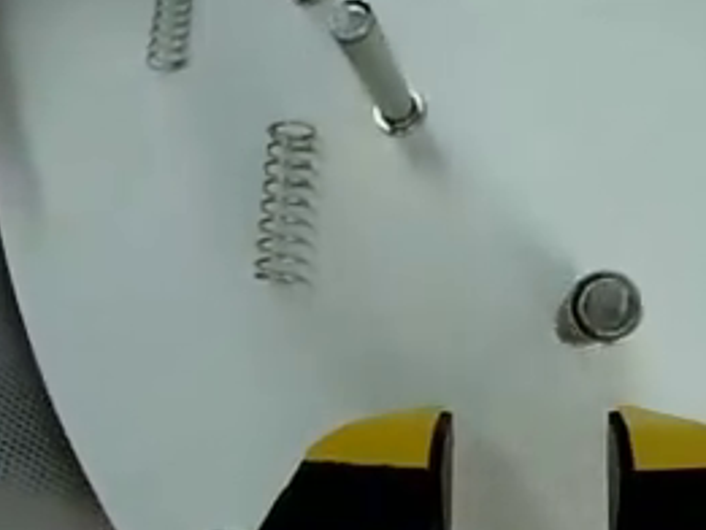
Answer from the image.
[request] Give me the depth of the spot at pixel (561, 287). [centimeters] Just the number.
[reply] 16
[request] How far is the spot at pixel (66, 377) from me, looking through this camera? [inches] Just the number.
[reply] 8
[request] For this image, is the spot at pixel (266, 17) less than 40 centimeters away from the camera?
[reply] yes
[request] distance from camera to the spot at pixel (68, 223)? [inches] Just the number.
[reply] 9
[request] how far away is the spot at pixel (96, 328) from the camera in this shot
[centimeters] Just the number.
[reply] 21
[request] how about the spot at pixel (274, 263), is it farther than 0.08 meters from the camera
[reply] yes
